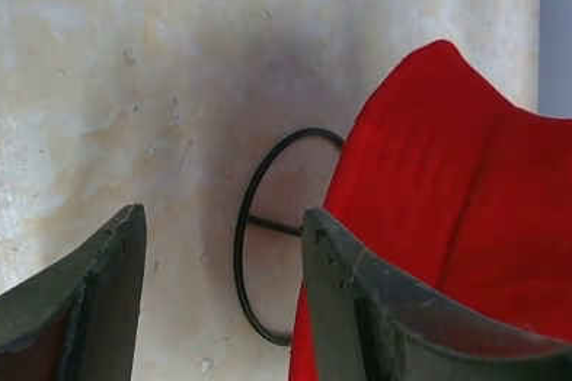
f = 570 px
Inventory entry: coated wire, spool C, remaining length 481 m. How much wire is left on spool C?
Spool C has 481 m of wire left.

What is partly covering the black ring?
The red fabric-like item.

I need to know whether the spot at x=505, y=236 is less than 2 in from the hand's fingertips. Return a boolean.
False

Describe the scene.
Two dark gripper fingers reach in from the bottom of the view, over a pale, mottled beige surface. A large red item that looks like fabric fills much of the right side. A black ring with a thin bar, like a wire stand, is partly hidden behind it.

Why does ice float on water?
Ice floats because it is less dense than liquid water.

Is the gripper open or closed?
It is open.

